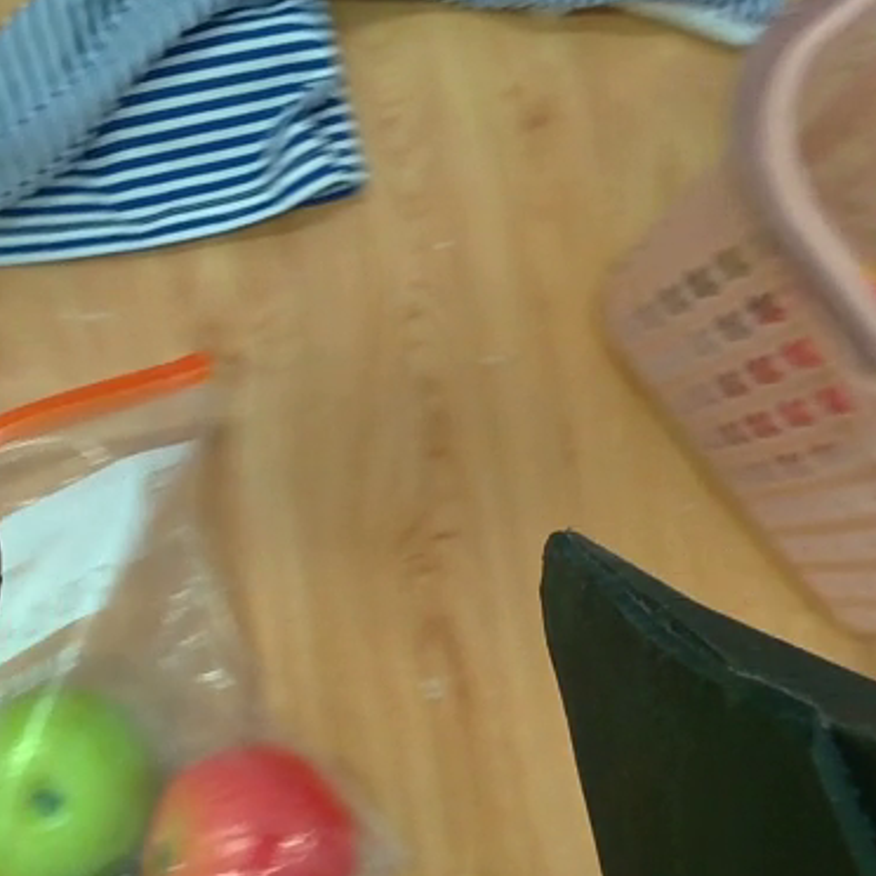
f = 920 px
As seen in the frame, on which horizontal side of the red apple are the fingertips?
right
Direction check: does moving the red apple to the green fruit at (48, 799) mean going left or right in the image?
left
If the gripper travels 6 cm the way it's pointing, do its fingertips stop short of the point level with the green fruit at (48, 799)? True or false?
false
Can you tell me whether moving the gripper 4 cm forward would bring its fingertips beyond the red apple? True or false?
true
